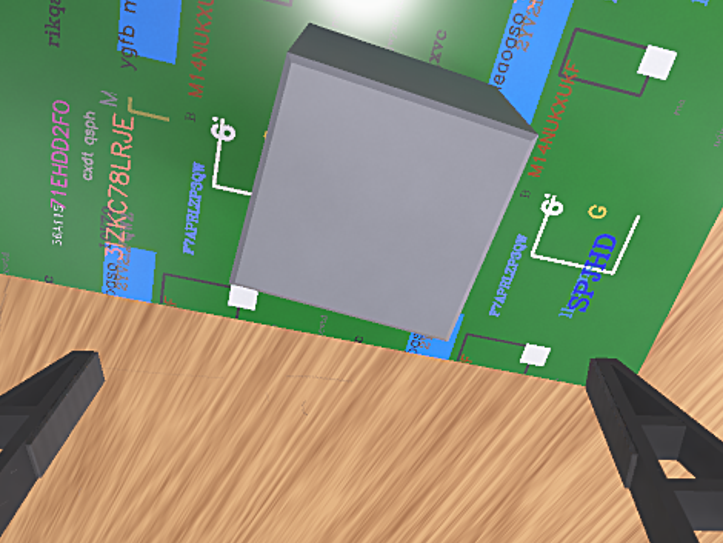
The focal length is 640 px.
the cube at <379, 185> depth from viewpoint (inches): 5.2
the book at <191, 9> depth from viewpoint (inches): 6.5
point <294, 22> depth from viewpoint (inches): 6.6
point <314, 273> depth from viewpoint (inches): 5.6
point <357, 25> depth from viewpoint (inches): 6.6
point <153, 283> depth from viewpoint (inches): 8.0
